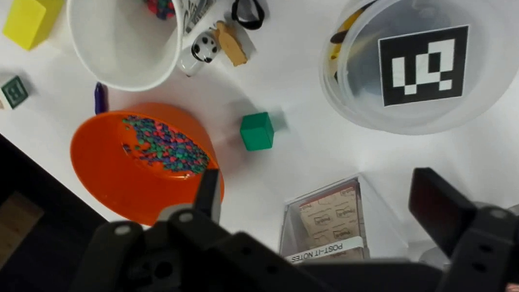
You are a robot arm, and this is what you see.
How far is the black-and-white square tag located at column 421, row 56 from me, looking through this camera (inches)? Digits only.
10.3

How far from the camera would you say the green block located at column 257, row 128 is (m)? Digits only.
0.382

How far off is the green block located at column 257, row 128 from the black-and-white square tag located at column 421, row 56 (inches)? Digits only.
6.9

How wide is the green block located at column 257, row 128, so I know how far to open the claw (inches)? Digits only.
1.4

